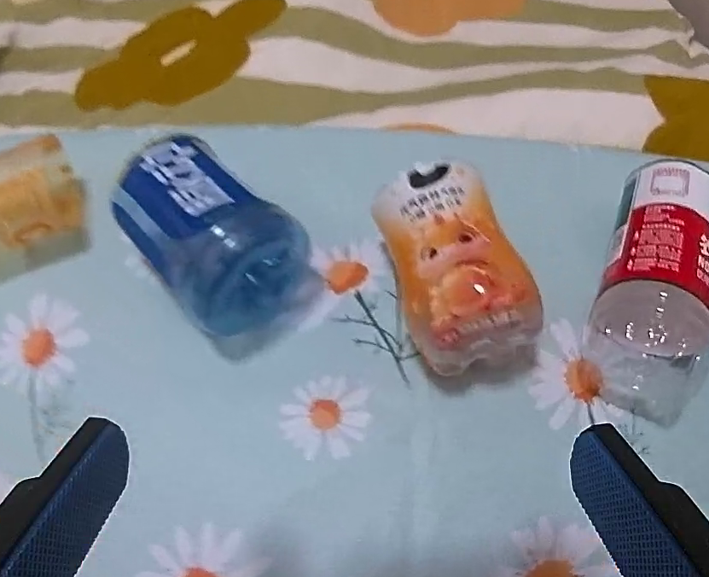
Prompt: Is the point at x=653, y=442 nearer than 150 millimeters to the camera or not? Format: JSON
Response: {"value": false}

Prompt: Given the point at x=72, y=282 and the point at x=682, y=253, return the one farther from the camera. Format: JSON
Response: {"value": "point at x=72, y=282"}

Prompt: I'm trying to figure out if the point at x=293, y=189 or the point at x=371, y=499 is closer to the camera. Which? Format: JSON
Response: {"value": "point at x=371, y=499"}

